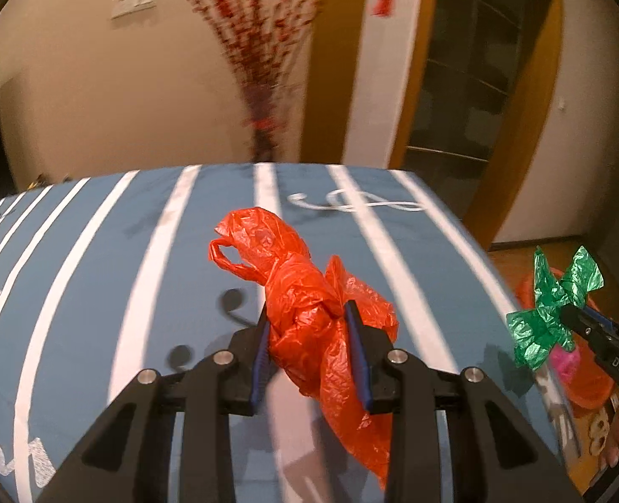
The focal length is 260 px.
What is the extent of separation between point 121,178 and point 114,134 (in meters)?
0.53

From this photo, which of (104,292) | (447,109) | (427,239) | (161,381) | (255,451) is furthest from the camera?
(447,109)

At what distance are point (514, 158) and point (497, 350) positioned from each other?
1565 mm

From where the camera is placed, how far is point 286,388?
171 millimetres

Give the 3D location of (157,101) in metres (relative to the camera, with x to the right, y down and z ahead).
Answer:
(-0.505, -0.491, 0.643)

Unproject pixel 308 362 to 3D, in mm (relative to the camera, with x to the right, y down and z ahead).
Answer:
(0, 45, 99)

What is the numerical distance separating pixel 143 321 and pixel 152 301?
2.3 cm

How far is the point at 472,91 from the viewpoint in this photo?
1.03 metres

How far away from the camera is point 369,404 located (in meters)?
0.06

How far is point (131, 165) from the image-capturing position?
760 millimetres

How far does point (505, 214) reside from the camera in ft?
4.29

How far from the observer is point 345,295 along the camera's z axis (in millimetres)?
124

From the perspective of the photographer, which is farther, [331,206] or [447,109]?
[447,109]

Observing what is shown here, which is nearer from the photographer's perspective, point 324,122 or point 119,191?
point 119,191

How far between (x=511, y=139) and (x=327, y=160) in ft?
4.11

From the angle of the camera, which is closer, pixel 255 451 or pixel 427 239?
pixel 255 451

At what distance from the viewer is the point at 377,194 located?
40.2 cm

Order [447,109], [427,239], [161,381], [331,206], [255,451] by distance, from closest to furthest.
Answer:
[161,381], [255,451], [427,239], [331,206], [447,109]

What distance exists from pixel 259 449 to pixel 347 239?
0.792 feet

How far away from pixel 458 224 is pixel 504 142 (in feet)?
4.71

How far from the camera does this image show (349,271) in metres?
0.27

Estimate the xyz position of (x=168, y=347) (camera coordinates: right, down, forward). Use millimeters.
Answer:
(-115, 79, 179)

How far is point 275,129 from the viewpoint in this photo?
50.1cm
